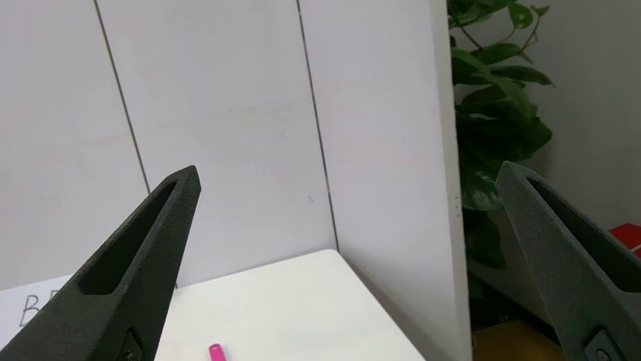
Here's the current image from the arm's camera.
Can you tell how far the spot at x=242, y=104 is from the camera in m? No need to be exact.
0.85 metres
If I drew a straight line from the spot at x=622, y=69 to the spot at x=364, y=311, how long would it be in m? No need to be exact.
0.94 metres
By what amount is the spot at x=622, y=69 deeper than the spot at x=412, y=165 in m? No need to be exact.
0.38 metres
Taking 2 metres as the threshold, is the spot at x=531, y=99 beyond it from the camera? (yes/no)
no
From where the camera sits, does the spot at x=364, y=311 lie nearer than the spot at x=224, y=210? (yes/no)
yes
